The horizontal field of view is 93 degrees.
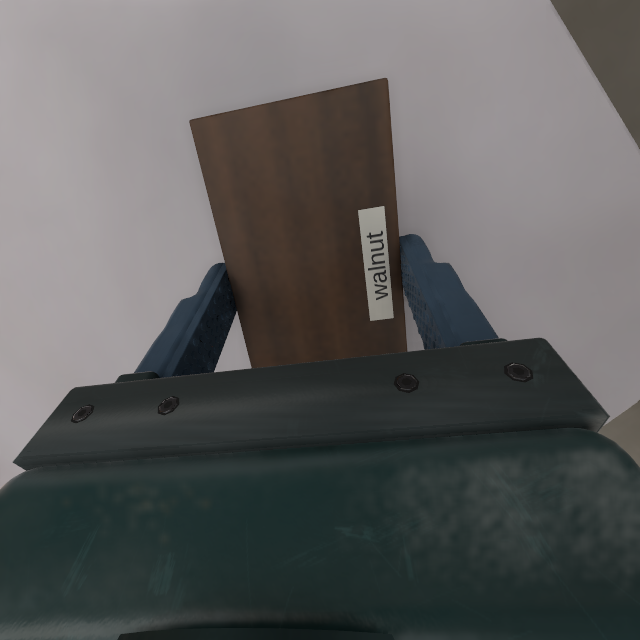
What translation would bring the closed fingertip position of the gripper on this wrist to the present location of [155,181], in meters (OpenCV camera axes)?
(-0.104, -0.063, 0.045)

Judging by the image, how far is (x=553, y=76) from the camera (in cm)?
16.4

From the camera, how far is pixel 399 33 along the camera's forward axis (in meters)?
0.162

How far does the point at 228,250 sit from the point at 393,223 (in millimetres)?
74

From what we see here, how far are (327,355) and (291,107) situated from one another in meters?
0.107

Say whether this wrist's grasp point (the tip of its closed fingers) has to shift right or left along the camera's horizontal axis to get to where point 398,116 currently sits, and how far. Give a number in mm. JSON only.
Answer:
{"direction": "right", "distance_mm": 48}

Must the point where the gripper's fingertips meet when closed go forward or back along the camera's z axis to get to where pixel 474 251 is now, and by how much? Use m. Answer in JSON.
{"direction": "forward", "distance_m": 0.046}

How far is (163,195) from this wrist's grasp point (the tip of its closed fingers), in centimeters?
12.4

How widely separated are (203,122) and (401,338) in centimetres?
12.6

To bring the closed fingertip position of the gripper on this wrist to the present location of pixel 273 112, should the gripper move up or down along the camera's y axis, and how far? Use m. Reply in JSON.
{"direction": "up", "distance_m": 0.055}

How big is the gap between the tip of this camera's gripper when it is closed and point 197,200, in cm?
10.4

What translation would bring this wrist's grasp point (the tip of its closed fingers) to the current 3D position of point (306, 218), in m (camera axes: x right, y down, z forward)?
(-0.003, -0.018, -0.019)

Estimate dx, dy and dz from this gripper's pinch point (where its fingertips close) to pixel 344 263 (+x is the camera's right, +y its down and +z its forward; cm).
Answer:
(1.4, 0.1, -1.4)

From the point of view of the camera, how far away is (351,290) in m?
0.140

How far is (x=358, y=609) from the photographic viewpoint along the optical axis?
0.116ft

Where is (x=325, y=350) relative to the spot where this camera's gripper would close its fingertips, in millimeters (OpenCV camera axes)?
(5, 41, 1)

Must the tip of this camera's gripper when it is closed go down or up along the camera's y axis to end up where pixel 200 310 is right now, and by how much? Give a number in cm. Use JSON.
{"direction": "down", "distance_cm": 2.2}

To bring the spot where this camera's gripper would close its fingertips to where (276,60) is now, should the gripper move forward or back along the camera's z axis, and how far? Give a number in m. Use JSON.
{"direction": "forward", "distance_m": 0.020}

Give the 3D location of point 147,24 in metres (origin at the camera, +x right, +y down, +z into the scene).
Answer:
(-0.096, -0.165, 0.169)

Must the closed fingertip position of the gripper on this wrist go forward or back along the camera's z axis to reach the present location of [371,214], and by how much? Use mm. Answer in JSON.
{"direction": "back", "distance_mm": 22}
